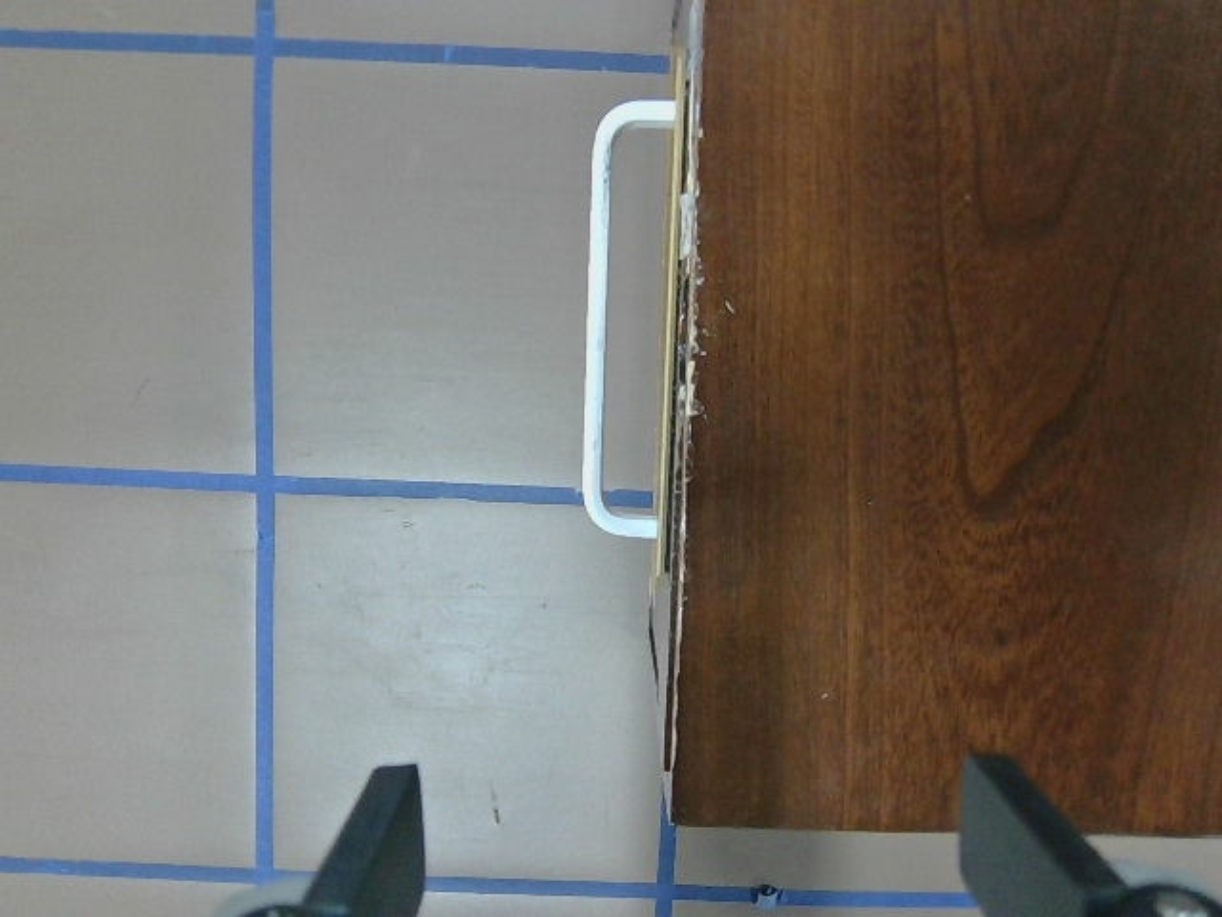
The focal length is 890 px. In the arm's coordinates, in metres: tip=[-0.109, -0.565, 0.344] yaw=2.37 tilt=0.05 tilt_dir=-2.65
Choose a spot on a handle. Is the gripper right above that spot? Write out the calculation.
Handle: at (646, 113)
Going straight down, the gripper lands at: (633, 522)
Error right in the image ~ 0.004 m
Error up in the image ~ 0.177 m
Image right, in the arm's axes = (cos(yaw), sin(yaw)) = (cos(2.37), sin(2.37)) = (-0.717, 0.697)
Image up, in the arm's axes = (-sin(yaw), cos(yaw)) = (-0.697, -0.717)
Move = error right * image right + error up * image up = 0.004 * (-0.717, 0.697) + 0.177 * (-0.697, -0.717) = (-0.126, -0.124) m
Goal = tip + move = (-0.109, -0.565) + (-0.126, -0.124) = (-0.235, -0.689) m
Distance to move = sqrt((-0.126)**2 + (-0.124)**2) = 0.177 m
Lined up (within 0.02 m)? 0.177 >= 0.02, so no
